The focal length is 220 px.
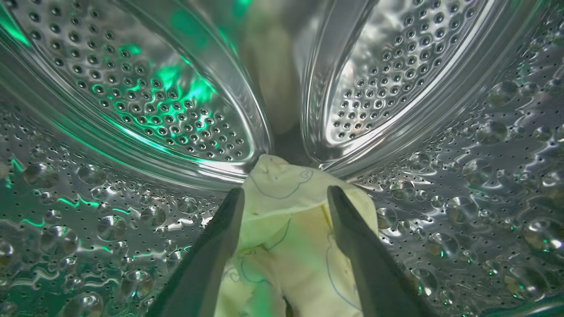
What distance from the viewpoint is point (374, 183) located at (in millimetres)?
254

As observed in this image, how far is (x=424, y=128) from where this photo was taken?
232 millimetres

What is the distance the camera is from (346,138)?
10.53 inches

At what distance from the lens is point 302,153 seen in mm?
279

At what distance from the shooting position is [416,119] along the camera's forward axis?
0.23m

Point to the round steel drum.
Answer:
(132,88)

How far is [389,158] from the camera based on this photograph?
0.25 metres

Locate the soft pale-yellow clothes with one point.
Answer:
(286, 237)
